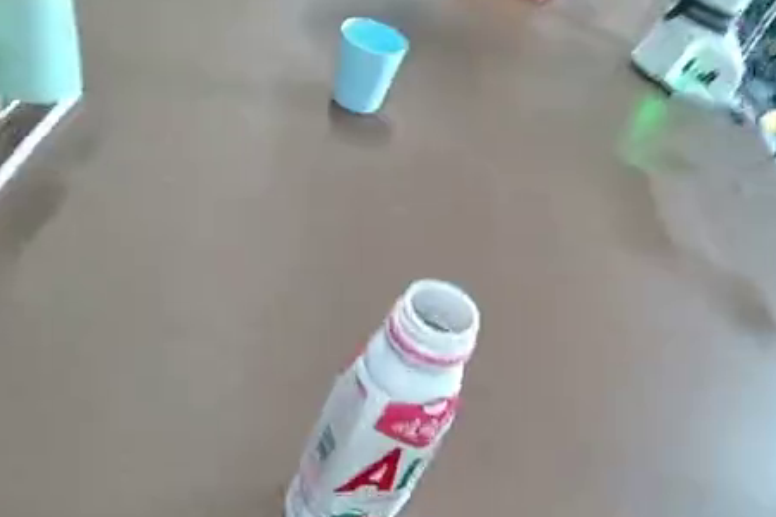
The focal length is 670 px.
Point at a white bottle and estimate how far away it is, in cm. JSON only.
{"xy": [388, 411], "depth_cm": 31.0}
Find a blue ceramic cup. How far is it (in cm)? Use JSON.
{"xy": [25, 49], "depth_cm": 45.9}
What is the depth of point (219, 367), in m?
0.477
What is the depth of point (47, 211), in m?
0.523
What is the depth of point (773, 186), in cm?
106.4
